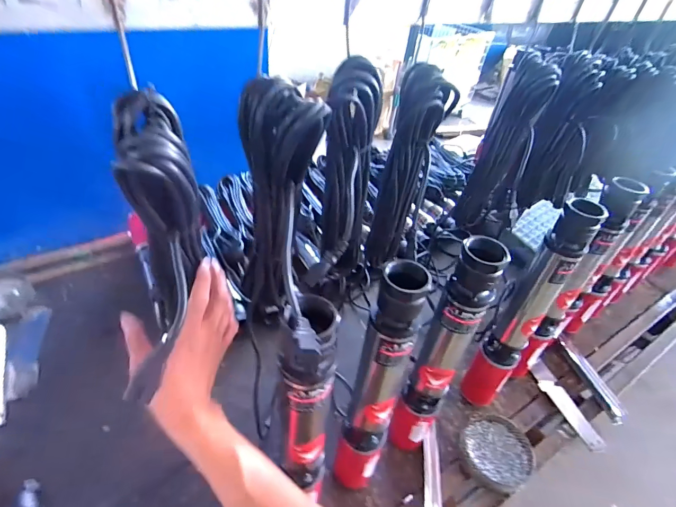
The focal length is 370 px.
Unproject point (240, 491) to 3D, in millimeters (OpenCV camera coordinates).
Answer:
(-95, 233, 367)

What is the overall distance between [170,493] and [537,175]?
3.366 feet

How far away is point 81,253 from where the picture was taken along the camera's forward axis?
1.136m

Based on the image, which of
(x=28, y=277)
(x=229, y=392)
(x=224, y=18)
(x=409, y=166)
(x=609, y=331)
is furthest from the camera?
(x=609, y=331)

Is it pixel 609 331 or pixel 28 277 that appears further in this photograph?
pixel 609 331

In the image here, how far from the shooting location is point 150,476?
2.383 ft

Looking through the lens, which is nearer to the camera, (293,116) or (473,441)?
(293,116)

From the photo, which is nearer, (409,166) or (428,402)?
(409,166)

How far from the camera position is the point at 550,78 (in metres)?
0.583

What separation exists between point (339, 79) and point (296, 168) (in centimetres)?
10.3

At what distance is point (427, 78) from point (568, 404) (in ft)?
2.859

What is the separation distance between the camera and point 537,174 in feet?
2.900

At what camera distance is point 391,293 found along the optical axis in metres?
0.402

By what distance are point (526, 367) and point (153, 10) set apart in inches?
40.42

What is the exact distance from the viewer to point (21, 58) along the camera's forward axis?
1.948 metres

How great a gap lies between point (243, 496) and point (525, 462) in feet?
2.226

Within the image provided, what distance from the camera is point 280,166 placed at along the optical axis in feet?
1.309

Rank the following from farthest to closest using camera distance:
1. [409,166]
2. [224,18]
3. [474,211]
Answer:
1. [474,211]
2. [409,166]
3. [224,18]

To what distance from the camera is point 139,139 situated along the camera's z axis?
296mm

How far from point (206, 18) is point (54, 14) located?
0.117m

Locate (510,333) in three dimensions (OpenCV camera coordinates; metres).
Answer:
(0.350, 0.163, 0.759)

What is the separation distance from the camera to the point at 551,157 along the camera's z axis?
87.1 centimetres

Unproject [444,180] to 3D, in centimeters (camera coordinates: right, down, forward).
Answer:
(41.8, -28.5, 146.9)
